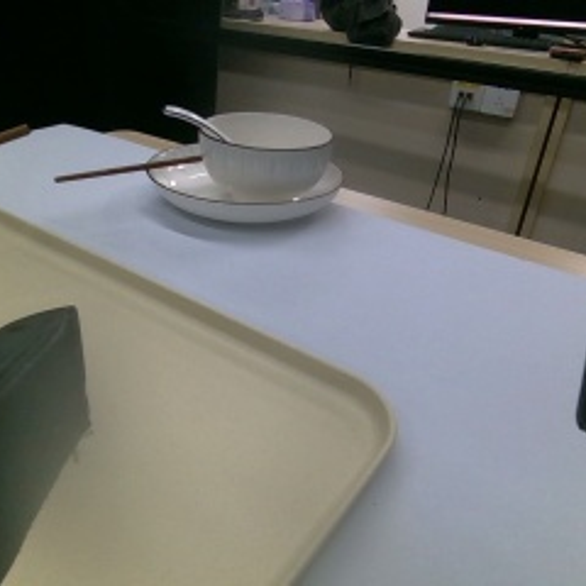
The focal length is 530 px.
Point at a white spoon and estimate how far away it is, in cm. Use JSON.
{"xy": [177, 113], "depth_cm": 43.9}
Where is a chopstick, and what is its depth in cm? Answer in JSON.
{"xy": [186, 159], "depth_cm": 50.5}
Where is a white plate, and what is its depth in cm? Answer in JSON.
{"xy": [313, 201], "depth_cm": 43.9}
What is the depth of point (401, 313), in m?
0.346
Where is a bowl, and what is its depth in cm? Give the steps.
Pixel: (274, 162)
Opposite edges: (203, 156), (328, 156)
Apparent size = 328 - 203 = 125 px
Real size ≈ 10.1 cm
Distance from the camera = focal length · real size / apparent size = 530 · 10.1 / 125 = 42.8 cm
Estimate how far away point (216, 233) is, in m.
0.435
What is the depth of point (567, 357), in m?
0.315
